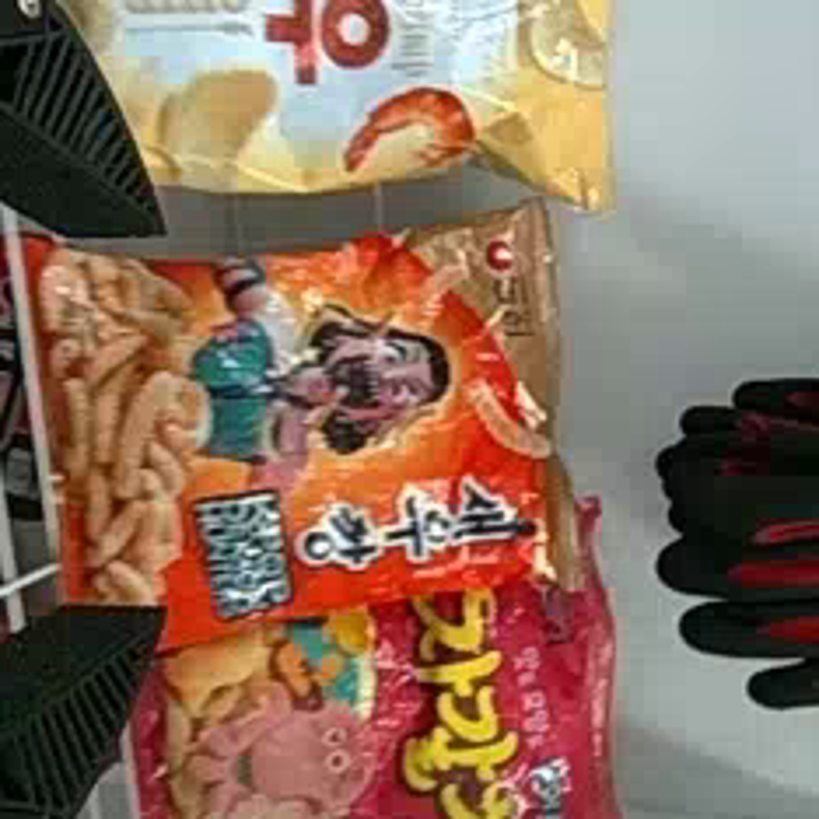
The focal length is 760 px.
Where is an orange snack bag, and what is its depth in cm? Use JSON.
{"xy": [299, 397], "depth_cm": 30.0}
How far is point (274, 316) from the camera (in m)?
0.302
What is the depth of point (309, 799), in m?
0.334
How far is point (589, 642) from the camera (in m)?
0.361
